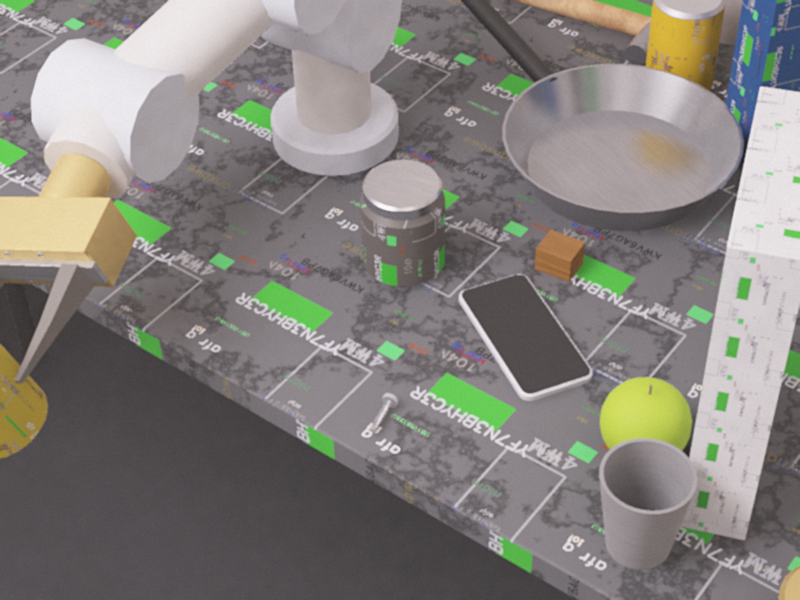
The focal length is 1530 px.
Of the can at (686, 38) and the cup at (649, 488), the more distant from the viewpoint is the can.
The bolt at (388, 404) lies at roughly 1.33 m from the camera.
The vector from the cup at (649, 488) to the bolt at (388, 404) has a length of 0.24 m.
